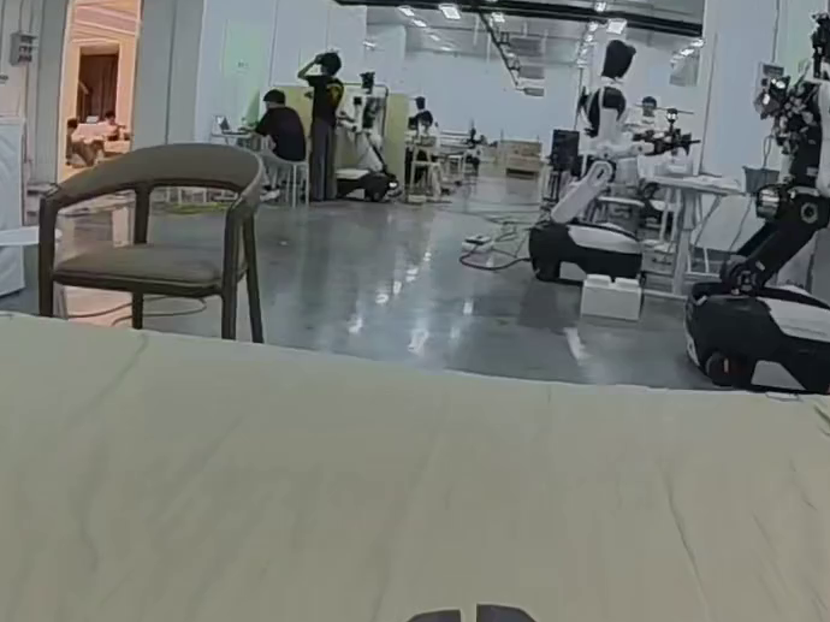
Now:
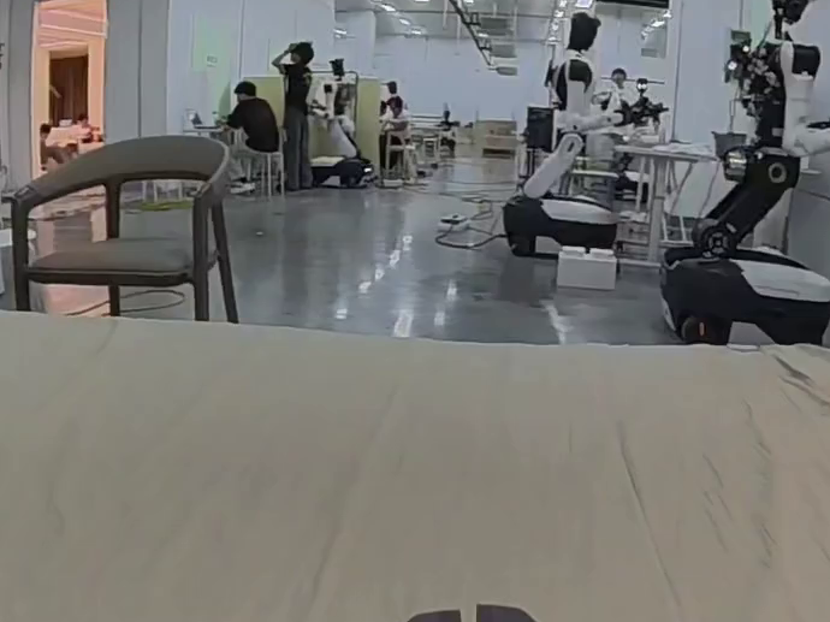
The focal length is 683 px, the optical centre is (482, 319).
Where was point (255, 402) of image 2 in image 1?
[294, 433]
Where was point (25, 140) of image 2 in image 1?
[52, 134]
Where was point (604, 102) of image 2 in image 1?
[636, 132]
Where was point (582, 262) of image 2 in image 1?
[607, 291]
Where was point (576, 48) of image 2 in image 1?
[610, 75]
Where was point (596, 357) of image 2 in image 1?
[639, 402]
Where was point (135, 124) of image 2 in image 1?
[163, 125]
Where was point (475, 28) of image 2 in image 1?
[505, 47]
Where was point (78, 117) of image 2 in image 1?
[106, 114]
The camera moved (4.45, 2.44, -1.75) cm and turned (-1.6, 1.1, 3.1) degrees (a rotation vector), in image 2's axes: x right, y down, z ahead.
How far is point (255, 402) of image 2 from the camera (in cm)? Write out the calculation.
Match in image 1: (294, 433)
Lens distortion: too large to triangulate
Estimated depth ≈ 78.7 cm
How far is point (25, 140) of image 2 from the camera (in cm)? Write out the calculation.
Match in image 1: (52, 134)
Lens distortion: too large to triangulate
Estimated depth ≈ 650.5 cm
